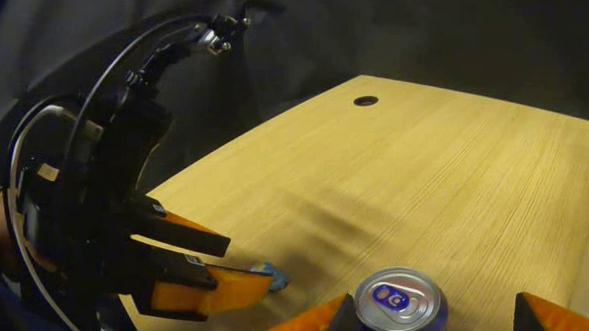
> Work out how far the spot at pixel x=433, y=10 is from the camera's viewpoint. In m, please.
0.495 m from the camera.
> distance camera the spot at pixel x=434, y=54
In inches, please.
Somewhere near 22.3 in.
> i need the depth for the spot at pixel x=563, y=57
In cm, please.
About 35.6 cm.
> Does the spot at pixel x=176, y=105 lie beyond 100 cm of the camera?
No
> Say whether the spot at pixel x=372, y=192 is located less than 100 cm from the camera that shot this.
Yes
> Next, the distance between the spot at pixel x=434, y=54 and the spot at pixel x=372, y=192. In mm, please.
384 mm or so.
